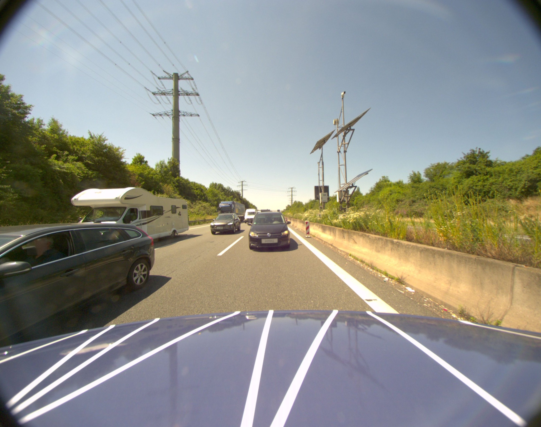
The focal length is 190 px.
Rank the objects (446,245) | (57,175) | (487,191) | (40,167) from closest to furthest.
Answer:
(446,245) → (40,167) → (57,175) → (487,191)

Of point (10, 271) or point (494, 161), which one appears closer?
point (10, 271)

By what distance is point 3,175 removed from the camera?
12.7 metres

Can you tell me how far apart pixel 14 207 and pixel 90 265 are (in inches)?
704

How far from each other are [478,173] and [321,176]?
27.8 m

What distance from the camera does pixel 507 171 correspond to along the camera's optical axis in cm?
2223

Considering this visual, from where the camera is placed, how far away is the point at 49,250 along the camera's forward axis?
2867 millimetres

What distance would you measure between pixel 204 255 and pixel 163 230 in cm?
560

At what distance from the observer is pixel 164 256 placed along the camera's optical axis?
25.6 feet

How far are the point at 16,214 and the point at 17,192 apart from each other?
187 cm

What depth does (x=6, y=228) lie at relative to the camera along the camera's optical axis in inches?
463

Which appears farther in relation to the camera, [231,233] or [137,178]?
[137,178]

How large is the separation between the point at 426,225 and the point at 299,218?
1614 centimetres

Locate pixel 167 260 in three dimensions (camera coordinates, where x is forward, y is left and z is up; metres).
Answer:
(7.11, 3.89, -1.69)

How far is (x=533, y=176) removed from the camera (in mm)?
20080

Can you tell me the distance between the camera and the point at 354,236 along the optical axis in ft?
21.2

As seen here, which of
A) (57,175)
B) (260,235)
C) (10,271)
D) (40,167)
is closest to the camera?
(10,271)

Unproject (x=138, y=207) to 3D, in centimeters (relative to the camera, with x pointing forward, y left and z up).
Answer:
(971, 682, 42)

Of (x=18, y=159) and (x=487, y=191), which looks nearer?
(x=18, y=159)

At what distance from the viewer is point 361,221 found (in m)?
6.95

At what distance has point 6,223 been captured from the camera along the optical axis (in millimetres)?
12171

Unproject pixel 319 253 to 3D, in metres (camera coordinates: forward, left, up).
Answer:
(7.58, -1.90, -1.52)

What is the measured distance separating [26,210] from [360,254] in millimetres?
20972
